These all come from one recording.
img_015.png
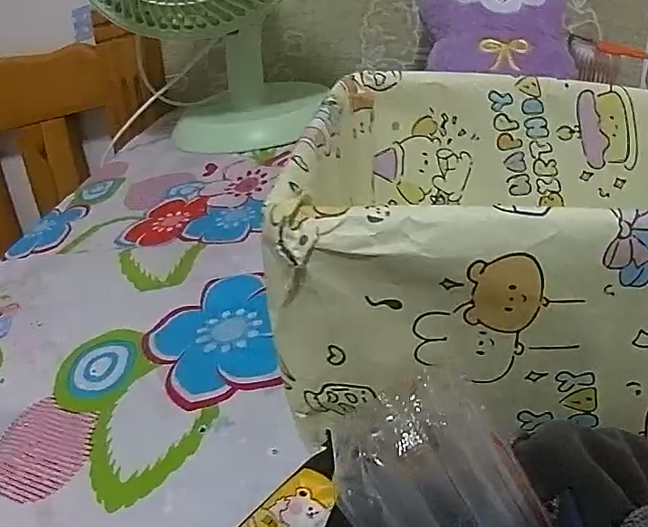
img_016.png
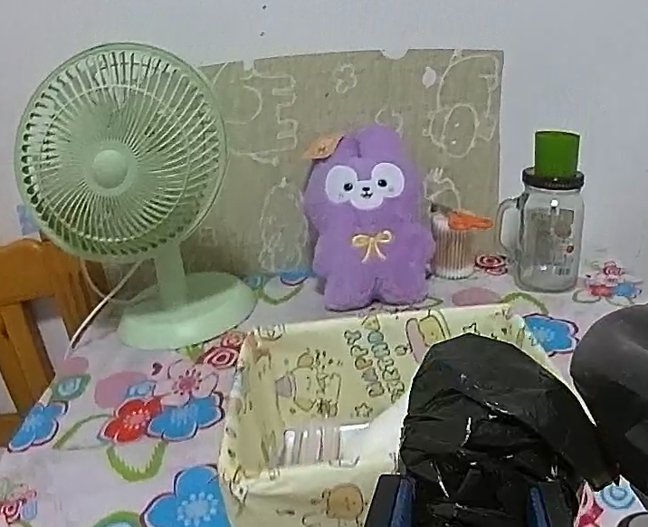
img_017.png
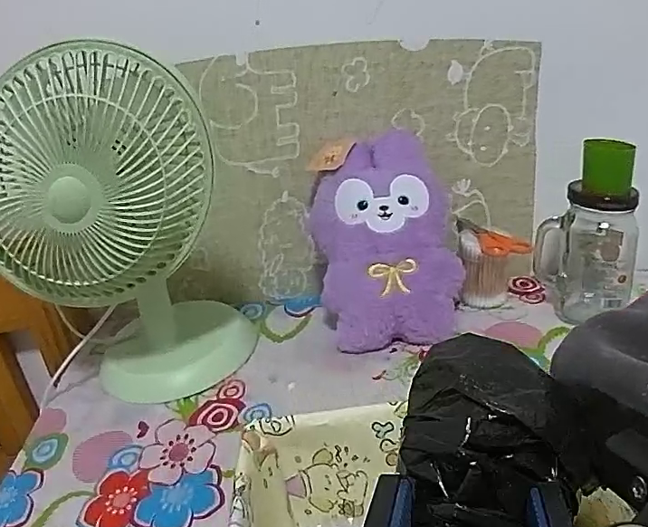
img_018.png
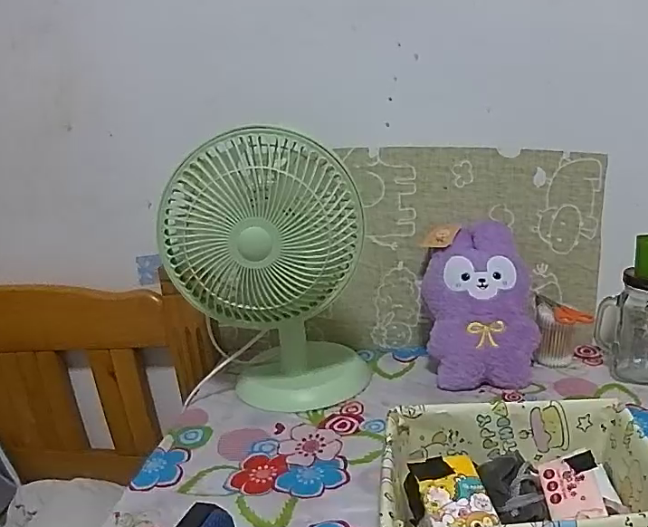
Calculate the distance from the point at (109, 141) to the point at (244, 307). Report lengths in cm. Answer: 39.9 cm
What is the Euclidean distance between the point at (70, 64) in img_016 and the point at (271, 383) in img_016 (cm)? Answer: 34.2 cm
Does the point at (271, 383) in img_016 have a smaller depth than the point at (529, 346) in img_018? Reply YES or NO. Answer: YES
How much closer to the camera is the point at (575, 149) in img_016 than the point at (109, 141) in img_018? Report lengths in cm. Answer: 22.3 cm
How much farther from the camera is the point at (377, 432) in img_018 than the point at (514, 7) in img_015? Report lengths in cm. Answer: 12.5 cm
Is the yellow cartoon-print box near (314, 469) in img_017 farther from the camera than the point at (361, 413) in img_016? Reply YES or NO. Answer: NO
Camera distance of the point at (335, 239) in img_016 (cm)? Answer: 62.2 cm
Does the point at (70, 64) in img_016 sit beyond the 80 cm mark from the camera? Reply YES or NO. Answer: NO
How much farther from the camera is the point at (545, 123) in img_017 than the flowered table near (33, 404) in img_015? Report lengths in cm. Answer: 34.7 cm
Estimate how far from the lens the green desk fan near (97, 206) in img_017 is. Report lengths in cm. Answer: 38.5 cm
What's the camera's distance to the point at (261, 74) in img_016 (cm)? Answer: 67.6 cm
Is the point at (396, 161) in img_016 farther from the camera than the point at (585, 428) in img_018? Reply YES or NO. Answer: YES
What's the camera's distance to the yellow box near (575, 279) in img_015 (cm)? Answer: 12.7 cm
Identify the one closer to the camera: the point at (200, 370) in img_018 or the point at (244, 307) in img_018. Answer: the point at (244, 307) in img_018
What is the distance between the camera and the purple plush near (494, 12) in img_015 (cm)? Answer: 44.9 cm
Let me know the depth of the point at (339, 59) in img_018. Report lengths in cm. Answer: 71.5 cm
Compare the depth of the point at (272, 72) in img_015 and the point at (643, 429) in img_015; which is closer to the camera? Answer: the point at (643, 429) in img_015
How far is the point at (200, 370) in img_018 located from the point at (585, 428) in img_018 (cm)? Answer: 56.7 cm
